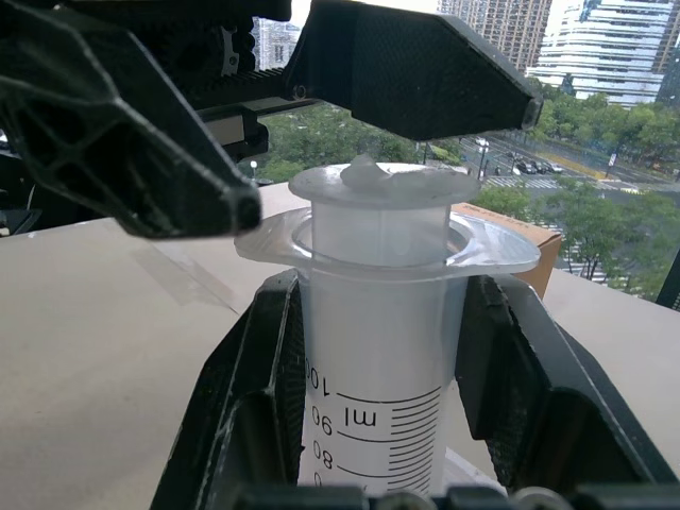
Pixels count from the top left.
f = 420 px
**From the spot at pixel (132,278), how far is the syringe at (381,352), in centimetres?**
41.1 centimetres.

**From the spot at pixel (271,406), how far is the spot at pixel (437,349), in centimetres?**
3.6 centimetres.

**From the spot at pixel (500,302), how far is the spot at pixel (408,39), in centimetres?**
5.7 centimetres.

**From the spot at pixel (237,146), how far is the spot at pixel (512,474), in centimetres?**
9.8 centimetres.

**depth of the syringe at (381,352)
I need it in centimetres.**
7.9 centimetres.

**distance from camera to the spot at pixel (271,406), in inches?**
2.4 inches.

